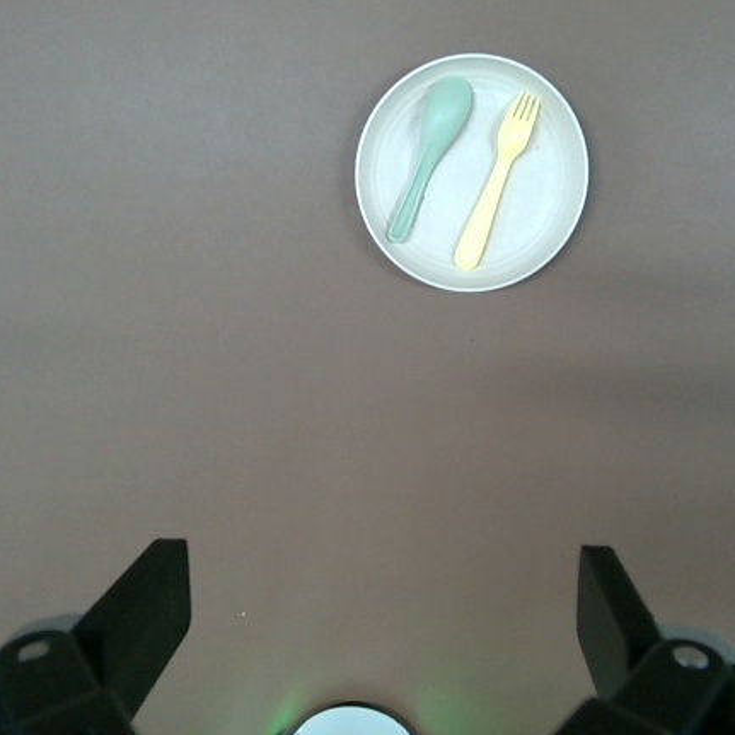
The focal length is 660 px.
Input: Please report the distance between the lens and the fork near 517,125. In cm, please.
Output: 56.3
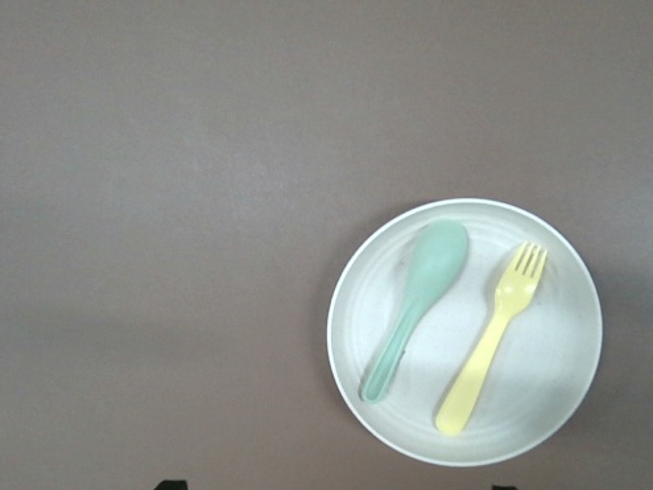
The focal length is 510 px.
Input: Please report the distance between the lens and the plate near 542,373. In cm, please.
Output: 39.6
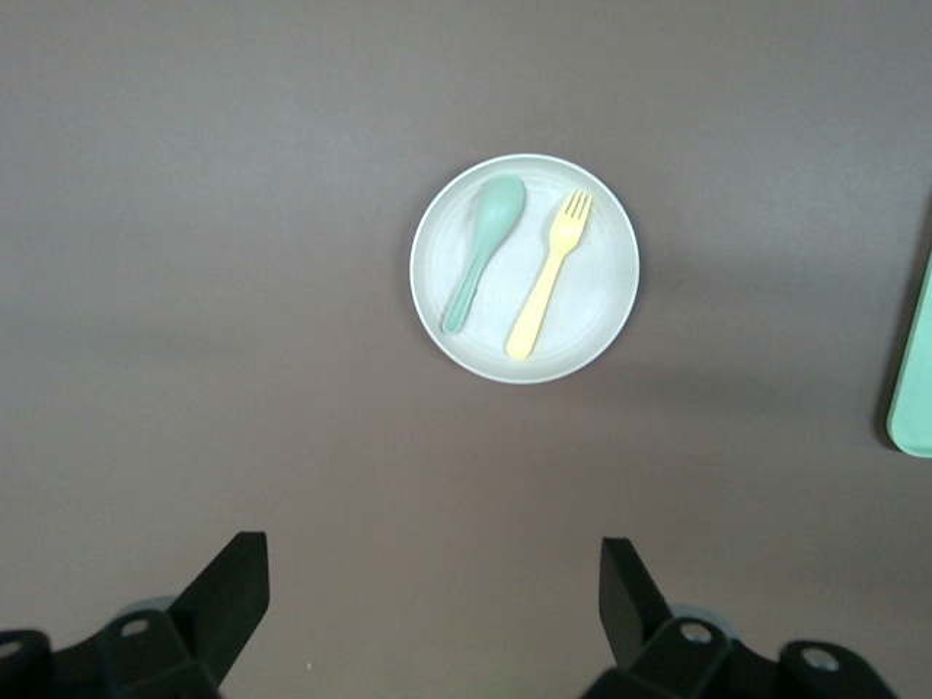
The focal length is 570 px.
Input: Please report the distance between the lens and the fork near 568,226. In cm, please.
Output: 48.9
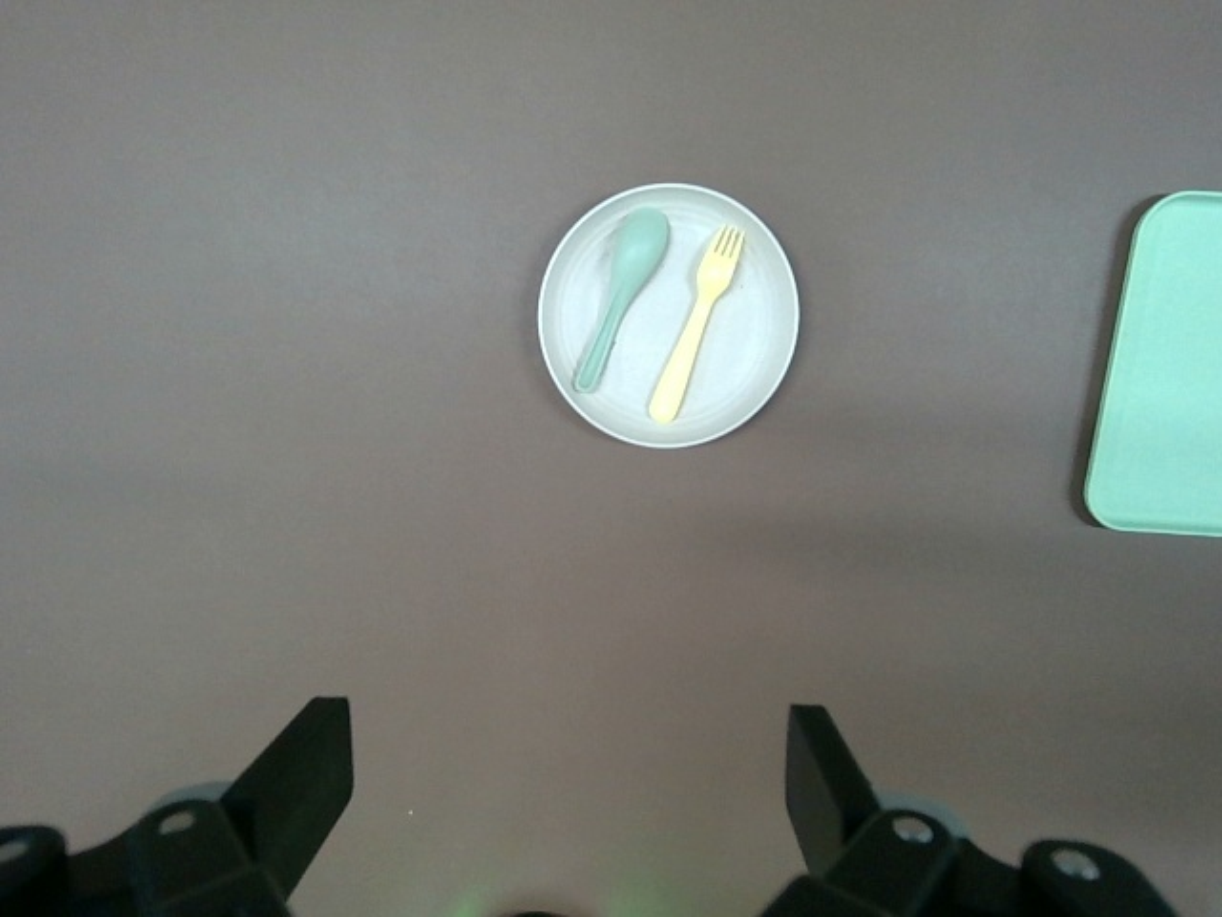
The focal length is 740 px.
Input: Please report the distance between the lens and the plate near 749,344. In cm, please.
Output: 59.0
